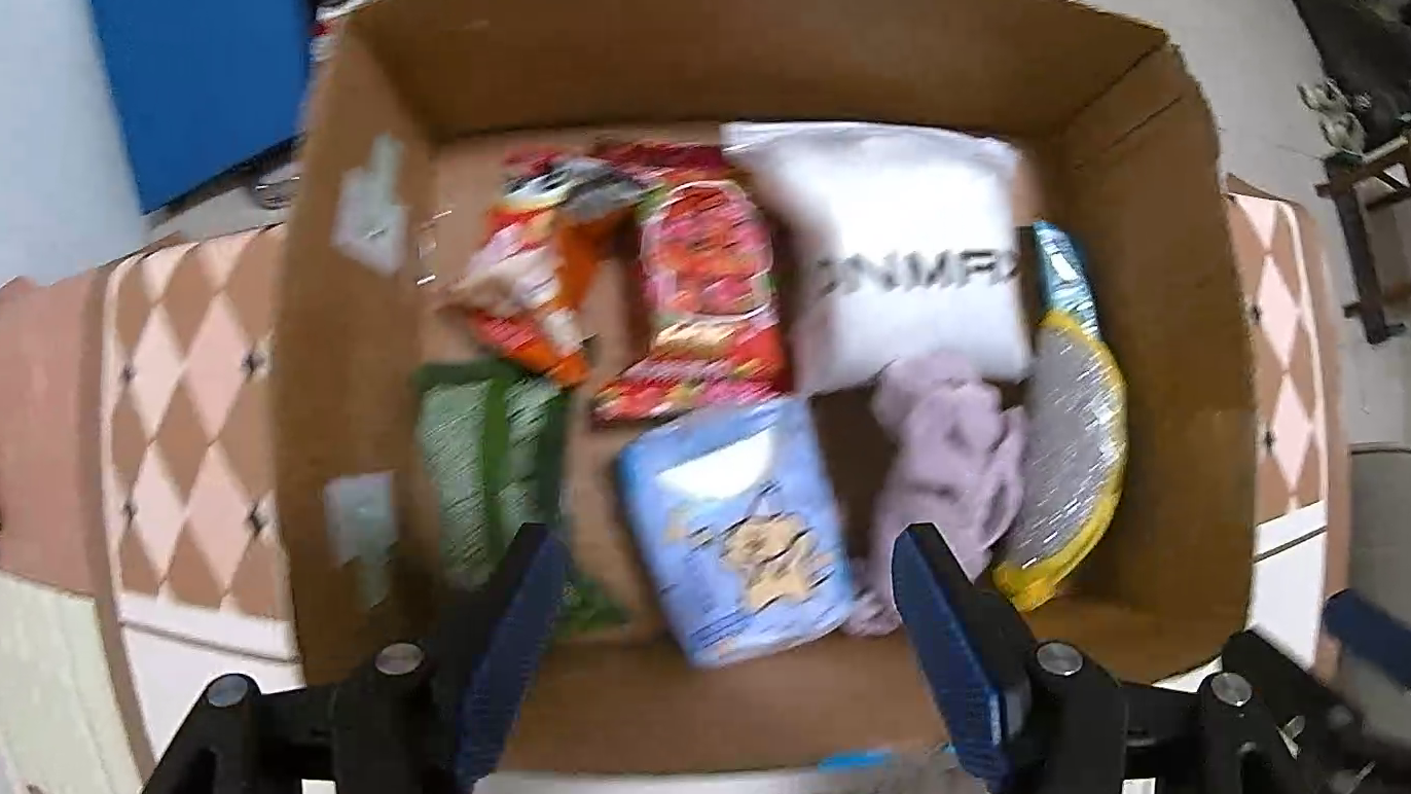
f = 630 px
Q: Which thirds line would the purple cloth @ (955, 476) have to cross the centre of the frame to reach: left or right?
1: left
2: right
A: 1
Q: Is the purple cloth @ (955, 476) neither left of the centre nor in the exact middle of the photo?
1: yes
2: no
A: 1
